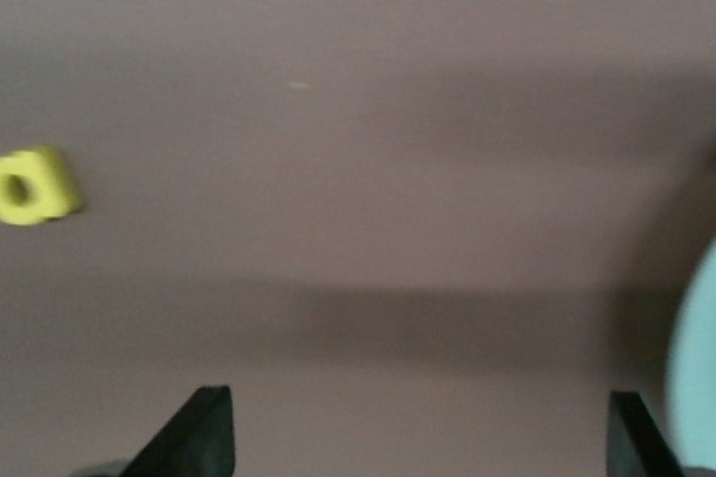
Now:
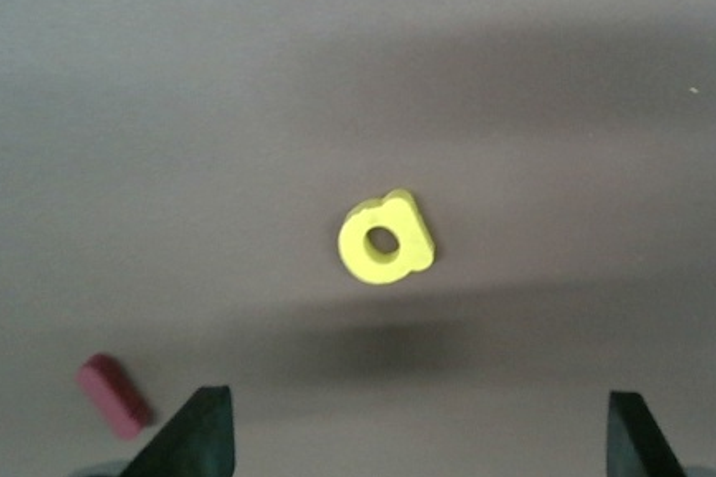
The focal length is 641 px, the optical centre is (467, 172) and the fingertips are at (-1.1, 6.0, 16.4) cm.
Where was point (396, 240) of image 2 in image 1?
[35, 189]
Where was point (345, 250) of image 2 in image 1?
out of view
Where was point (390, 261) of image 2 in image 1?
[26, 206]
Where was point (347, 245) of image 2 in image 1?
out of view
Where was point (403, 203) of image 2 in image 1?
[46, 159]
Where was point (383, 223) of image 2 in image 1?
[23, 173]
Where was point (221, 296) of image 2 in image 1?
out of view
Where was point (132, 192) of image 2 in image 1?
out of view
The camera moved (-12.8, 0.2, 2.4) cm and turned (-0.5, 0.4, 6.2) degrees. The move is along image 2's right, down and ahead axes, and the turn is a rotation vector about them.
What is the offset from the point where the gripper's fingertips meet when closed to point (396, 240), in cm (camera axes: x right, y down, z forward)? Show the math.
In image 1: (35, 189)
Lens distortion: small
Corrected for the turn = (35, 189) rotated by (0.5, -0.4, -6.2) degrees = (33, 230)
Shift in x = 33 - 396 = -363 px
Pixels from centre = 33 - 467 = -434 px
Depth = (focal length * move right - pixels from centre * move ahead) / shift = (641 * (-12.8) - (-434) * 2.4) / (-363) = (-8204.8 - (-1041.6)) / (-363) = -7163.2 / (-363) = 19.7 cm
Right of the camera = (x - centre x) * depth / focal length = (396 - 467) * 19.7 / 641 = -2.2 cm
Down from the camera = (y - centre y) * depth / focal length = (240 - 172) * 19.7 / 641 = 2.1 cm
From the fingertips = (right, down, depth) - fingertips = (-2.2, 2.1, 19.7) - (-1.1, 6.0, 16.4) = (-1.1, -3.9, 3.3) cm
If I closed now, would that point be between the fingertips? no
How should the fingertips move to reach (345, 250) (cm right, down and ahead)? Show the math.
In image 1: out of view, so can't triangulate
Estimated depth: about 18.9 cm
Right of the camera = (x - centre x) * depth / focal length = (345 - 467) * 18.9 / 641 = -3.6 cm
Down from the camera = (y - centre y) * depth / focal length = (250 - 172) * 18.9 / 641 = 2.3 cm
From the fingertips = (right, down, depth) - fingertips = (-3.6, 2.3, 18.9) - (-1.1, 6.0, 16.4) = (-2.5, -3.7, 2.5) cm
If I closed now, would that point be between the fingertips? no
